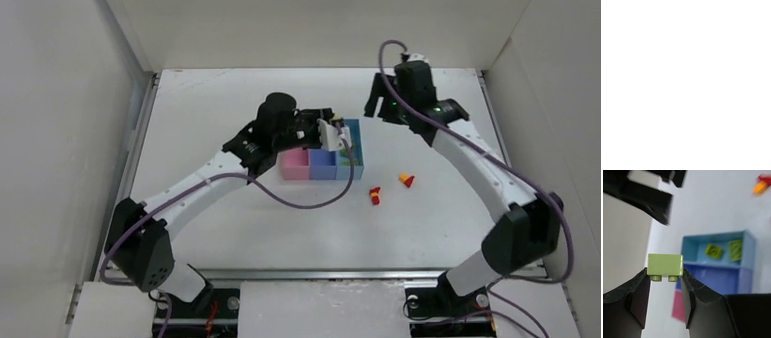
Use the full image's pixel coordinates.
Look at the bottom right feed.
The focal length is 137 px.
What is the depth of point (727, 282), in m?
0.34
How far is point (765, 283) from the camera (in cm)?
28.8
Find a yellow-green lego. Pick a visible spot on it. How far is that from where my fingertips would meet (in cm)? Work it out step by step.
Where the fingertips would meet: at (665, 270), depth ≈ 14.9 cm
Yellow-green lego: at (665, 265), depth ≈ 11.8 cm
Ahead = object depth - fingertip depth = 11.8 - 14.9 = -3.1 cm
Right of the fingertips ≈ 0.1 cm
Down from the fingertips ≈ -0.8 cm
Straight-line distance = √(ahead² + right² + down²) = √((-3.1)² + 0.1² + (-0.8)²) = 3.2 cm
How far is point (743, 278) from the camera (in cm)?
26.2
